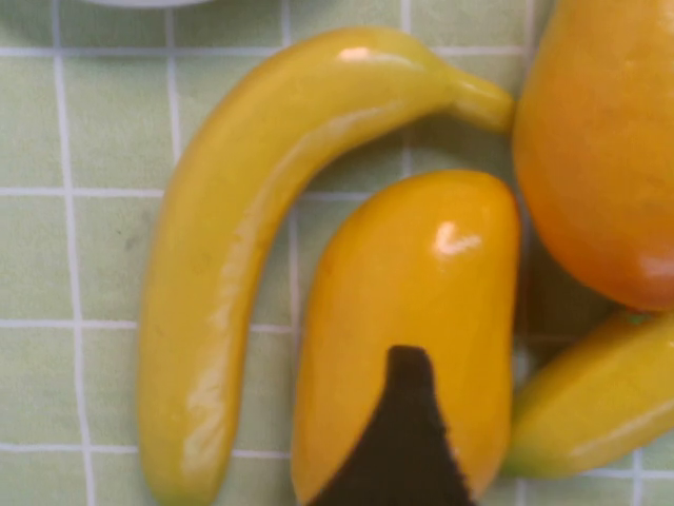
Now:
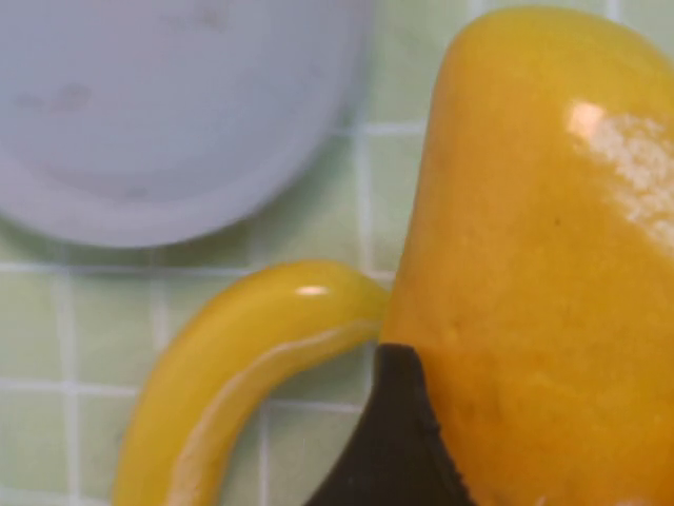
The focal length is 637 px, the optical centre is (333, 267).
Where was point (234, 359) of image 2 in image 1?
[290, 122]
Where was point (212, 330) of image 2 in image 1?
[264, 90]
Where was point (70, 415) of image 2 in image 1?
[70, 224]
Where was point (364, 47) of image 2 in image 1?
out of view
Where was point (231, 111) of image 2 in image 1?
out of view
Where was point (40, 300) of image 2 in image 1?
[27, 92]
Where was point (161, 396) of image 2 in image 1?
[206, 167]
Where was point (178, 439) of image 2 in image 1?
[227, 214]
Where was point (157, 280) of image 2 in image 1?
[170, 64]
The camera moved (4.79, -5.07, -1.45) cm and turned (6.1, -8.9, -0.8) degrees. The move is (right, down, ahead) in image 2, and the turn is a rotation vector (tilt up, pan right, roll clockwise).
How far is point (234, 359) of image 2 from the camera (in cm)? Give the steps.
Match in image 1: (290, 122)
Lens distortion: small
With the camera's turn undone = (290, 122) rotated by (-6.1, 8.9, 0.8) degrees = (391, 192)
Shift in y = 192 - 359 = -167 px
Pixels from centre = 192 - 267 = -75 px
Depth = (focal length * move down - pixels from centre * move ahead) / shift = (637 * (-5.07) - (-75) * (-1.45)) / (-167) = (-3229.59 - 108.75) / (-167) = -3338.34 / (-167) = 20.0 cm
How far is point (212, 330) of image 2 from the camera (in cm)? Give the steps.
Match in image 1: (264, 90)
Lens distortion: small
With the camera's turn undone = (264, 90) rotated by (-6.1, 8.9, 0.8) degrees = (366, 162)
Shift in y = 162 - 330 = -168 px
Pixels from centre = 162 - 267 = -105 px
Depth = (focal length * move down - pixels from centre * move ahead) / shift = (637 * (-5.07) - (-105) * (-1.45)) / (-168) = (-3229.59 - 152.25) / (-168) = -3381.84 / (-168) = 20.1 cm
